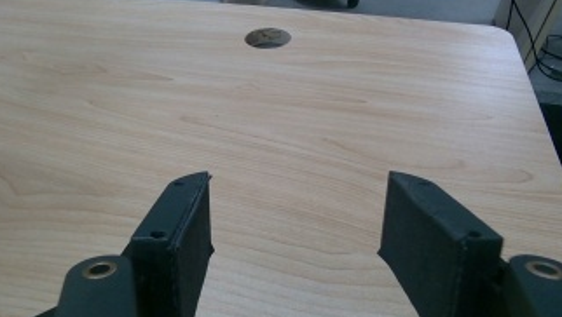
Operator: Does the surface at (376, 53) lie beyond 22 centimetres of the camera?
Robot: yep
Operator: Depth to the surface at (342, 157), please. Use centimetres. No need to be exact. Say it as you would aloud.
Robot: twenty-seven centimetres
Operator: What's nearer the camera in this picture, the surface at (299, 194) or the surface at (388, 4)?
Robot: the surface at (299, 194)
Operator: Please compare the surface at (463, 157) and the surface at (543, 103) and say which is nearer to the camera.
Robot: the surface at (463, 157)
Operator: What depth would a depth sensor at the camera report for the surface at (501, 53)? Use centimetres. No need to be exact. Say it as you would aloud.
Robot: thirty-eight centimetres
